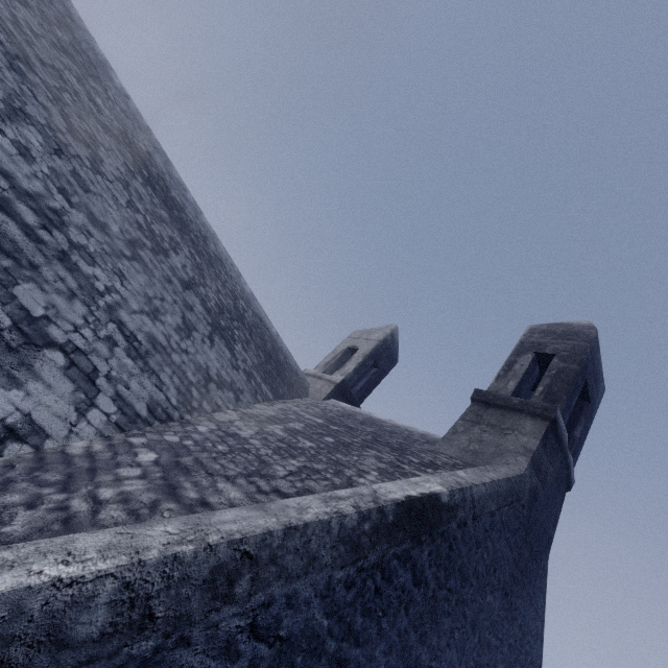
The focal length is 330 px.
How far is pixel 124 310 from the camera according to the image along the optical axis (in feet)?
14.4

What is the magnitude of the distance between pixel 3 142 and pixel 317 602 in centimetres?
545

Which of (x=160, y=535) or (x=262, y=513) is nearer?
(x=160, y=535)

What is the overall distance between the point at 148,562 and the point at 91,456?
6.34 ft

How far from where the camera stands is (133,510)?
2.21 m

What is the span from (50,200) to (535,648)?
352 inches

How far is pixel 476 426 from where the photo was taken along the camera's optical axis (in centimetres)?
556

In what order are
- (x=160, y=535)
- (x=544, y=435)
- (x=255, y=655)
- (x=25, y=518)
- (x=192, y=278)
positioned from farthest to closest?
(x=192, y=278), (x=544, y=435), (x=25, y=518), (x=255, y=655), (x=160, y=535)

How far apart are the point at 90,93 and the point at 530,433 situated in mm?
9189

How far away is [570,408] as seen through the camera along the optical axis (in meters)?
5.66

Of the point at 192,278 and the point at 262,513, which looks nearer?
the point at 262,513

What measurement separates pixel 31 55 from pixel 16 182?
2707 mm

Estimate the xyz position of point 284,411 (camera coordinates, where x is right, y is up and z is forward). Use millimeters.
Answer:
(-944, -1481, 6359)

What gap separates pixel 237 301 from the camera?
25.7 feet

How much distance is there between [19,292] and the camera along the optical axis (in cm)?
322

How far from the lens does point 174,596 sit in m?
1.51

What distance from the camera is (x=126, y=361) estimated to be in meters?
4.09

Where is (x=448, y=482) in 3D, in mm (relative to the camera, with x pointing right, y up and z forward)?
(1164, -1515, 3402)

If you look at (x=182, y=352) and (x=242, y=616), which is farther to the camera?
(x=182, y=352)

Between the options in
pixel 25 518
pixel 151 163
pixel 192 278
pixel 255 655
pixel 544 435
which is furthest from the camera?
pixel 151 163

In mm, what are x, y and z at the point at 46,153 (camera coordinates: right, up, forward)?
(-3619, 2266, 4203)

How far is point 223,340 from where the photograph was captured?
641cm

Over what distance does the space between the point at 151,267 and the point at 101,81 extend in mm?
4170
